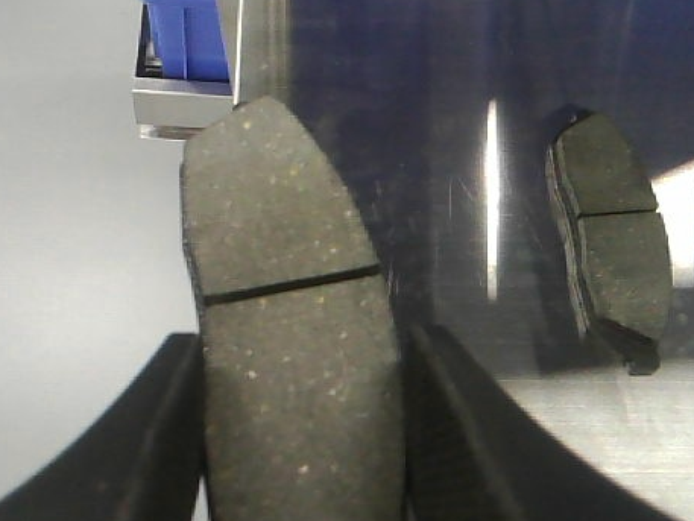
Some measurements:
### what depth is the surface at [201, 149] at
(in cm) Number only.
13.8

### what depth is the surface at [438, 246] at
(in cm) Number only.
31.8

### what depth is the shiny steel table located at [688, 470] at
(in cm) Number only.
28.5

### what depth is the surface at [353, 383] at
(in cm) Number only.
11.4

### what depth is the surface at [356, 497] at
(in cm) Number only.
11.0

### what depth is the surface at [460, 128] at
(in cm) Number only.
34.2

